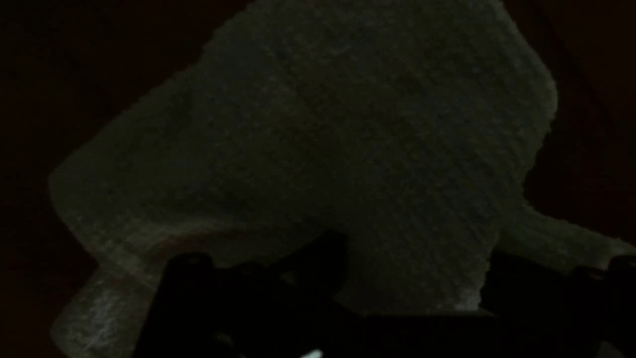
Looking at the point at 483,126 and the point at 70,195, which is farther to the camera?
the point at 70,195

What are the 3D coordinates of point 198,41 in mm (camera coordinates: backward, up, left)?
(-134, 51, 45)

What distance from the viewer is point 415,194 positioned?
12.6 cm

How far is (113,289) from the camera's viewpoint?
0.146m

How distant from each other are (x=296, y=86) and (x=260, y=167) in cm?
3.3

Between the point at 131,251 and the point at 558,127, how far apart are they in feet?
0.554

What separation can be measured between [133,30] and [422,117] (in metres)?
0.108

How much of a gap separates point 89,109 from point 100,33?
2.8 cm

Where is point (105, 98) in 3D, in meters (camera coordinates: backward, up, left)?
(-0.139, 0.031, 0.082)

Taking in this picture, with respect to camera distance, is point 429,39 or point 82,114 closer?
point 429,39

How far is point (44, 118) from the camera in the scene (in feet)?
0.465

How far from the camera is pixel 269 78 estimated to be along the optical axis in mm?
130

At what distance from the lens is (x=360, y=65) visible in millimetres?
127

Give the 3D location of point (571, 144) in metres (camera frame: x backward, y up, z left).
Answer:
(-0.136, 0.013, -0.094)

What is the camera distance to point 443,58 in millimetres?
120

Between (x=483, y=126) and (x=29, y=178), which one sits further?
(x=29, y=178)

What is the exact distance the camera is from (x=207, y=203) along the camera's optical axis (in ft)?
0.466

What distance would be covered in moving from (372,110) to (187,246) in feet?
0.294

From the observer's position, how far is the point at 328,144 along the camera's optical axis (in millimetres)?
136

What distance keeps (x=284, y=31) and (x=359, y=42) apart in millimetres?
27

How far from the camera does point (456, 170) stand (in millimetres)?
122
